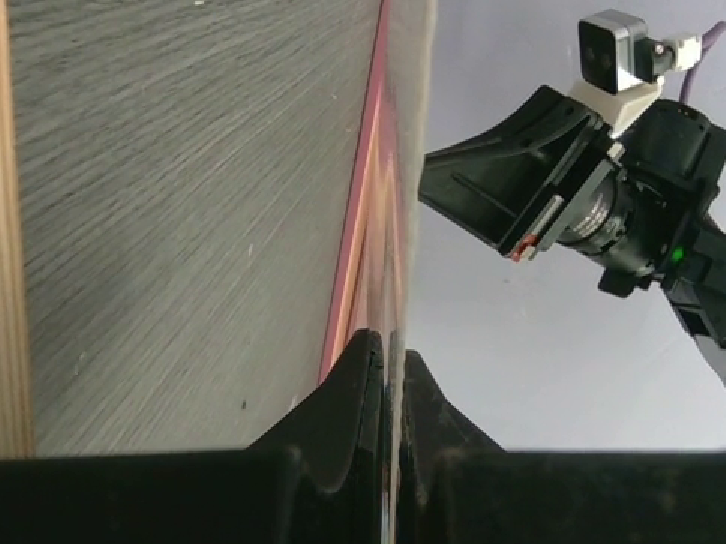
### The point at (582, 177) — depth? Report lengths in inches. Answer in JSON.
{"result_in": 14.7}

### The point at (438, 186) — depth? Report lengths in inches. Answer in JSON.
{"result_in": 15.5}

### The point at (243, 417) — depth? Report lengths in inches. Answer in JSON.
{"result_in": 10.1}

### The point at (594, 286) — depth? Report lengths in inches. Answer in JSON.
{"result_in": 26.1}

